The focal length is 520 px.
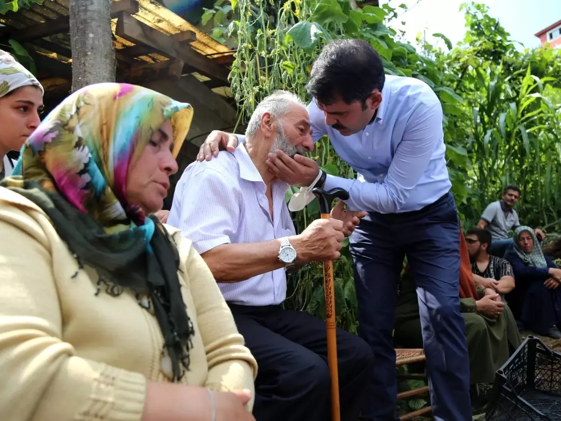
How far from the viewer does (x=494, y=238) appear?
6.86 metres

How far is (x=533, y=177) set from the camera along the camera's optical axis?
24.7 feet

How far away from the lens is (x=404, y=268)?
3.53 m

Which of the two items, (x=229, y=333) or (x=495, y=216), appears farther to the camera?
(x=495, y=216)

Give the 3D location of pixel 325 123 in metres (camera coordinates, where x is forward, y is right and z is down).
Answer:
(2.76, 0.24, -0.46)

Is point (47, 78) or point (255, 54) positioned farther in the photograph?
point (47, 78)

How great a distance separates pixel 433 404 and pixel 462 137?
300 centimetres

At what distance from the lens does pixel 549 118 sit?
25.1 ft

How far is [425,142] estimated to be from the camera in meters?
2.51

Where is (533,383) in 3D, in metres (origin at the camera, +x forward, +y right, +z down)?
(3.03, 1.48, 1.01)

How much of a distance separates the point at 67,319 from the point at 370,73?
1.83m

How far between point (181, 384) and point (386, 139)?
1770mm

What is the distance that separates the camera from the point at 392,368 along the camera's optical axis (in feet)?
8.69

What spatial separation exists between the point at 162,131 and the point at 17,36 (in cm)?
316

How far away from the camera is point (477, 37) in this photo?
993 cm

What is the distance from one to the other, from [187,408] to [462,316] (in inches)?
71.6

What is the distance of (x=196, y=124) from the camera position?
15.4 feet

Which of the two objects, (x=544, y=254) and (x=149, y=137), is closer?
(x=149, y=137)

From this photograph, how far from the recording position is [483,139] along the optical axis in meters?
6.99

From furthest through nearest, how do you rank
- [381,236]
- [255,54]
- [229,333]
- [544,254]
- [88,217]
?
[544,254] > [255,54] > [381,236] > [229,333] > [88,217]

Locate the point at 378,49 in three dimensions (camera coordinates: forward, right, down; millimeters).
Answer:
(3422, 647, -1061)

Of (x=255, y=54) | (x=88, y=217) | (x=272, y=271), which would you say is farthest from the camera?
(x=255, y=54)

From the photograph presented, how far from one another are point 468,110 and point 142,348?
6777 millimetres
